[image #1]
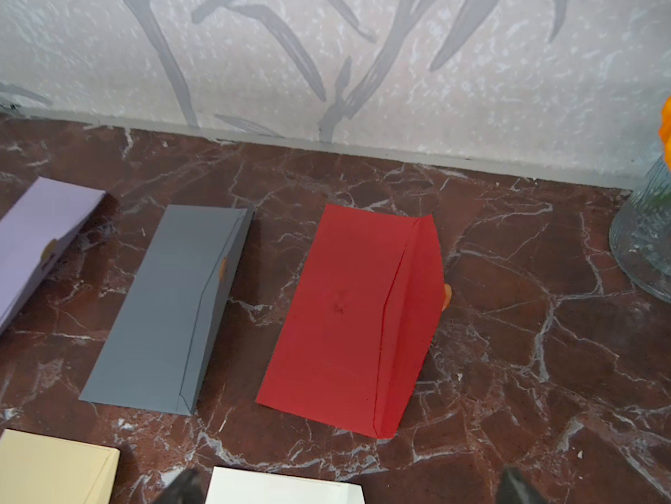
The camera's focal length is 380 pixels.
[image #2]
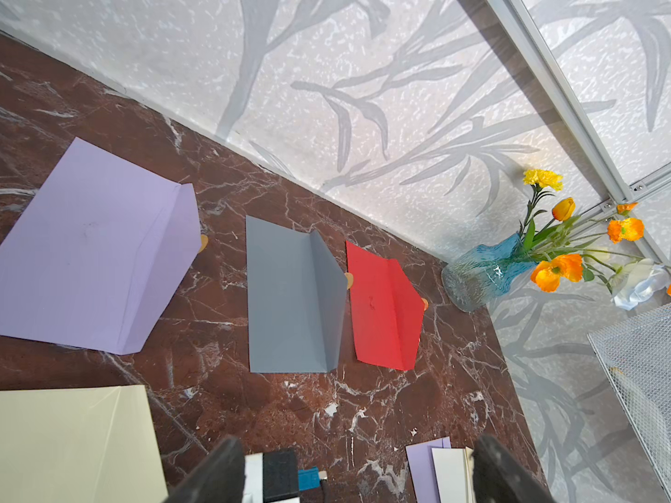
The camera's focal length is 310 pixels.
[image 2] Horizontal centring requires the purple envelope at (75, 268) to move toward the right.
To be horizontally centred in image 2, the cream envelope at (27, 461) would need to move right.
